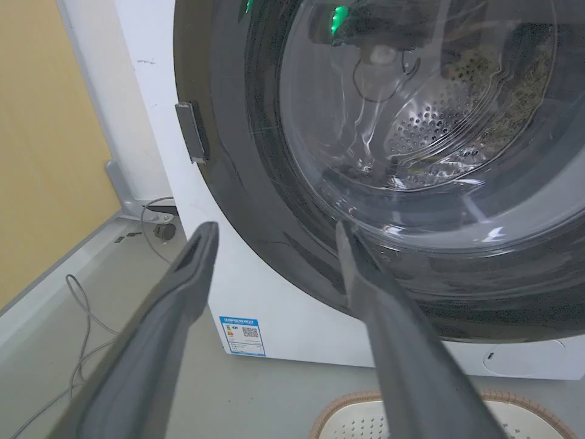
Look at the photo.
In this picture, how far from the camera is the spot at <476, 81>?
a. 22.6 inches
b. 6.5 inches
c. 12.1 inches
c.
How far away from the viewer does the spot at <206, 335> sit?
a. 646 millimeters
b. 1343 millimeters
a.
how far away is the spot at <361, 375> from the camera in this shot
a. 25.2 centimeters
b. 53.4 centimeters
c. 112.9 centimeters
b.
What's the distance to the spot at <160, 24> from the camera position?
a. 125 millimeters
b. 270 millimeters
b.
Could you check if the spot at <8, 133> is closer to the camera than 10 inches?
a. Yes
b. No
b.
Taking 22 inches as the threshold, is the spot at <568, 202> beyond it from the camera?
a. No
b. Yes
a.
